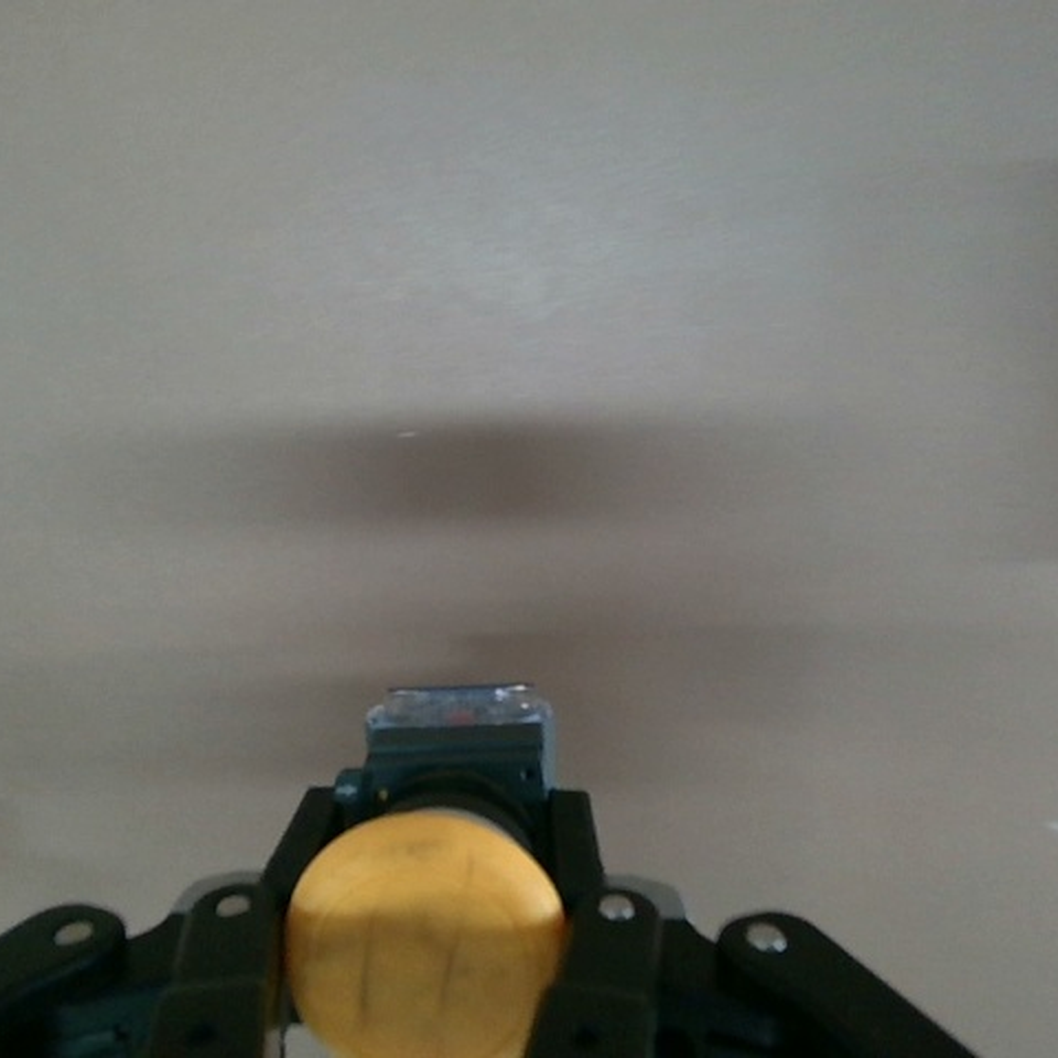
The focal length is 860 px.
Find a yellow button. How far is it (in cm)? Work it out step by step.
Location: (426, 926)
Edge pixels: (287, 934), (563, 934)
Apparent span = 563 - 287 = 276 px
Actual span ≈ 3.7 cm
Distance = focal length × actual span / apparent span = 860 × 3.7 / 276 = 11.5 cm
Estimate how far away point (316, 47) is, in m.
0.23
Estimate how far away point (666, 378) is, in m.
0.24
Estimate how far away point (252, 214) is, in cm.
23.4
